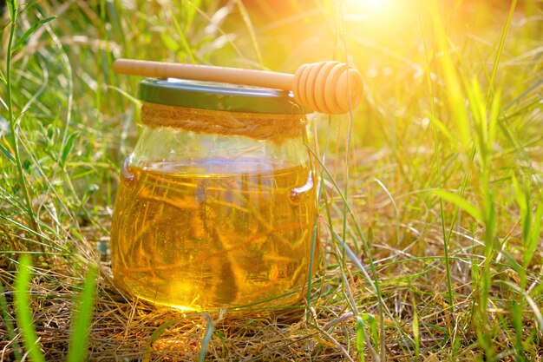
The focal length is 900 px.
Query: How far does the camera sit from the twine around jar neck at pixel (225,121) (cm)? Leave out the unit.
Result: 48.6
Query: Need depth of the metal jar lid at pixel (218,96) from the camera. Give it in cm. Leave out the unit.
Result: 47.8
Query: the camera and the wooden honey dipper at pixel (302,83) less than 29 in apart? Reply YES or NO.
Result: YES
